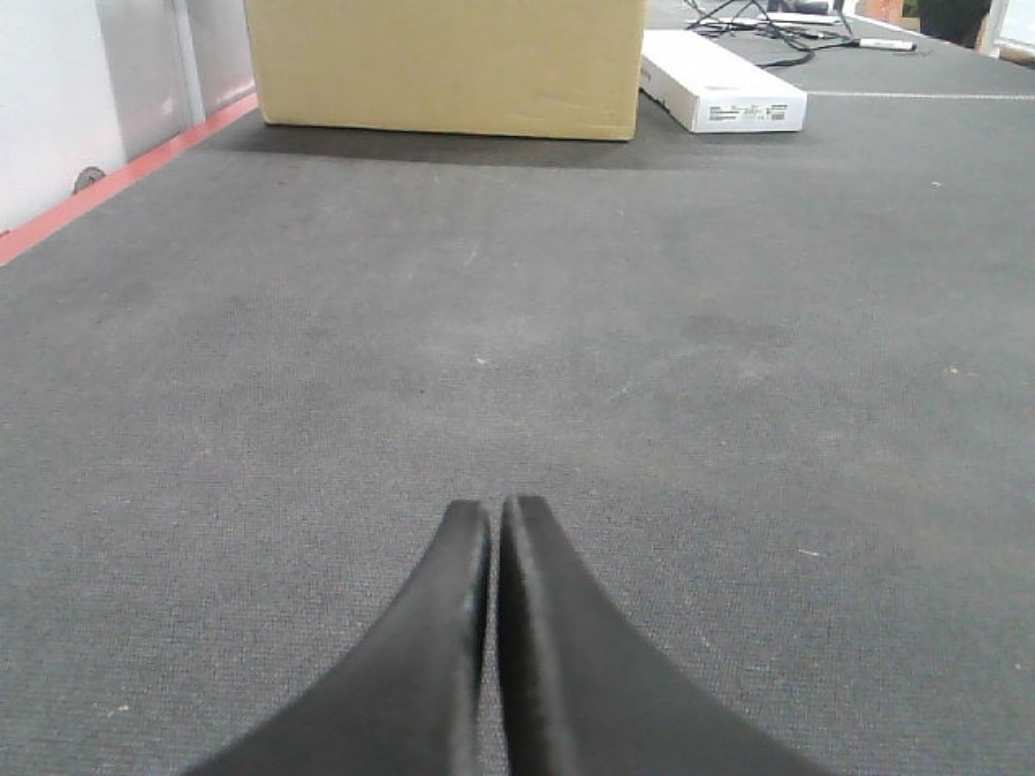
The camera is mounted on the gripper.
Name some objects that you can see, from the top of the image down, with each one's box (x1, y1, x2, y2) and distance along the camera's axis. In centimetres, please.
cardboard box: [246, 0, 647, 139]; 92.0 cm
white box: [640, 29, 807, 133]; 102.3 cm

